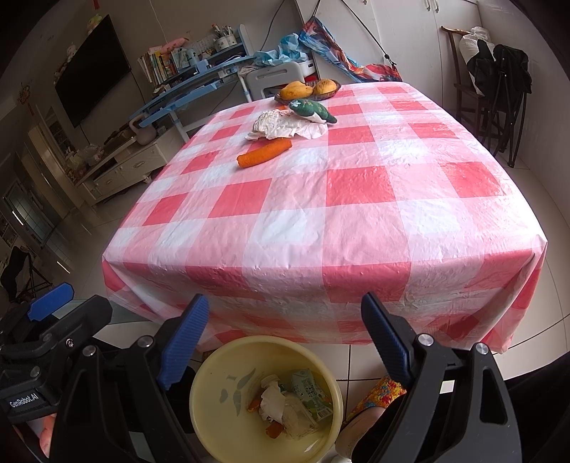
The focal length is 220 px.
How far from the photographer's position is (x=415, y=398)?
0.042 metres

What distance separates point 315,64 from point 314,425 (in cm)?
145.3

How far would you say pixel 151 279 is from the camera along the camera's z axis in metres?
0.202

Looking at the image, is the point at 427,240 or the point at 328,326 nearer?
the point at 427,240

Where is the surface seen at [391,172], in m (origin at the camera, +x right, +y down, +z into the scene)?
(0.094, -0.059, 0.171)

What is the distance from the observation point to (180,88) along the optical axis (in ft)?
2.760

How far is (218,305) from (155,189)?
0.688 ft

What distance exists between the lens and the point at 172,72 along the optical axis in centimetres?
102.9

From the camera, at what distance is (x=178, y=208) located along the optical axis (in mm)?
231

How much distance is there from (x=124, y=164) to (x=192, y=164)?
1664 millimetres

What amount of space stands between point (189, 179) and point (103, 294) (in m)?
1.139

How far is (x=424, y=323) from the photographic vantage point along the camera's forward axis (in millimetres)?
186

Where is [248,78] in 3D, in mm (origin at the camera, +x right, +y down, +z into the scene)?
(-208, -924, 1005)

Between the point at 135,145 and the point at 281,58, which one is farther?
the point at 135,145

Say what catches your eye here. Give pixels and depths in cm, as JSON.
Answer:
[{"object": "yellow basin", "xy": [213, 402], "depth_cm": 26.8}, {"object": "green stuffed turtle", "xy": [311, 110], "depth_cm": 23.9}, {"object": "green carton", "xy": [308, 391], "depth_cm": 36.9}, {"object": "carrot", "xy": [264, 153], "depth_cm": 23.7}, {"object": "red-and-white checked tablecloth", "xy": [356, 199], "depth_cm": 16.0}]

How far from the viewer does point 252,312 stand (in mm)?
220

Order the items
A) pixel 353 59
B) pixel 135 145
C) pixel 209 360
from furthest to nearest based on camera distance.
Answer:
1. pixel 135 145
2. pixel 353 59
3. pixel 209 360

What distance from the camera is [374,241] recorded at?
13.1 cm
